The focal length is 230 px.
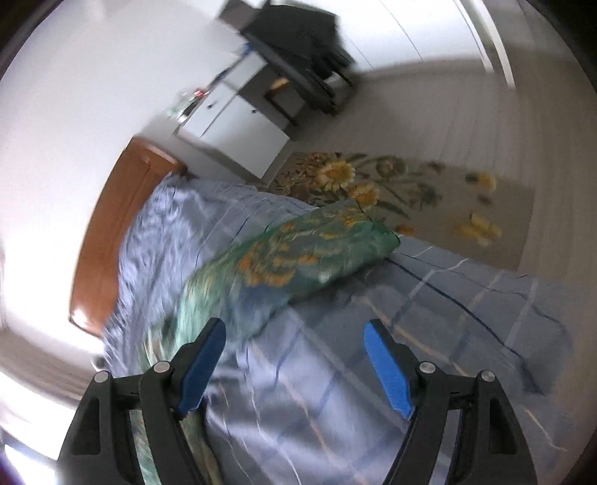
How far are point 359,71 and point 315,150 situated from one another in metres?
0.904

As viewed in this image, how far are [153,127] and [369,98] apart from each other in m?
1.799

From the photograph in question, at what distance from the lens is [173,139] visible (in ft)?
5.533

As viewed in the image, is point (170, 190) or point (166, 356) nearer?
point (166, 356)

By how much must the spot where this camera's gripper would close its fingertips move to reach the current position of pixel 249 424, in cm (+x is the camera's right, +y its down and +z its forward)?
(-3.9, 11.4, 3.3)

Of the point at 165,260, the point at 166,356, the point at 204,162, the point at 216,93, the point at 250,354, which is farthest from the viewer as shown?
the point at 204,162

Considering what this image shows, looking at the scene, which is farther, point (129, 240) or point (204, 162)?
point (204, 162)

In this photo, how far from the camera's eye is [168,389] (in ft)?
0.200

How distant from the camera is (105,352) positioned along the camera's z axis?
51.30 inches

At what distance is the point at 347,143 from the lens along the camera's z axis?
1.216 meters

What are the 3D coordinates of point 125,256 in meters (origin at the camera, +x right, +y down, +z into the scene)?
(-1.202, 0.011, 1.342)

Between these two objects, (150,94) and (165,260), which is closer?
(165,260)

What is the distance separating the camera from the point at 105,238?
1476mm

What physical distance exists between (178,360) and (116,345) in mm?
1888

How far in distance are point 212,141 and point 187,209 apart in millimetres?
883

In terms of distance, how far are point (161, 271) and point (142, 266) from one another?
2.398 ft

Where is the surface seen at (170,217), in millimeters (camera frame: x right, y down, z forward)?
(-675, -210, 1135)

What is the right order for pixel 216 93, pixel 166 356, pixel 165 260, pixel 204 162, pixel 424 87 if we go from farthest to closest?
pixel 204 162
pixel 216 93
pixel 424 87
pixel 165 260
pixel 166 356

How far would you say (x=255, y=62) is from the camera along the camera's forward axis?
4.423 feet

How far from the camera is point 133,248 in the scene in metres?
1.328

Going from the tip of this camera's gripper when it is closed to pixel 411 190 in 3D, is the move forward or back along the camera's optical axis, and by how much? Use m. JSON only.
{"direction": "forward", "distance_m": 0.661}

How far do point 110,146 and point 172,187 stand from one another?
1.046m

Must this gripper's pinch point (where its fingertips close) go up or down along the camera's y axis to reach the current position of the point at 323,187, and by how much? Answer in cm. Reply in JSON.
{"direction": "up", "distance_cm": 40.2}

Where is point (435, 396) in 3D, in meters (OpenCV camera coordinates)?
(0.047, 0.046, 0.053)

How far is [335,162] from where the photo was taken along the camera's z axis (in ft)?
3.990

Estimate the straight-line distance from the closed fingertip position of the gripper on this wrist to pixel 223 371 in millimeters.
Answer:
152

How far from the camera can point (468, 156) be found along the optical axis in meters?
0.638
